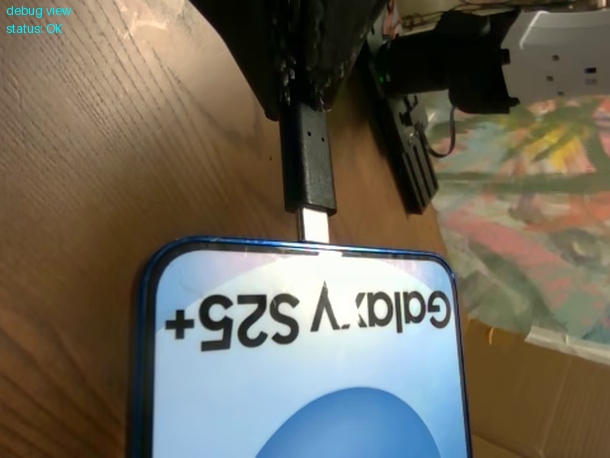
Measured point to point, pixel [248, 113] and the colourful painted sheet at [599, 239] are 85 cm apart.
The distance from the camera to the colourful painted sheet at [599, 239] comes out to 86 cm.
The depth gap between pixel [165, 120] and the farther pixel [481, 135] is 98 cm.
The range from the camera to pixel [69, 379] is 29 cm.
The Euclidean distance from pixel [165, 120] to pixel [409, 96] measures 31 cm.
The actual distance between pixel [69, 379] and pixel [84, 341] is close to 3 cm.
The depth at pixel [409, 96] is 50 cm.
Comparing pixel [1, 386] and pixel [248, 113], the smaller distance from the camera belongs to pixel [1, 386].
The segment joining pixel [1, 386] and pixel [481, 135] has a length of 134 cm.
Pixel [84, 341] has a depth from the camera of 29 cm.
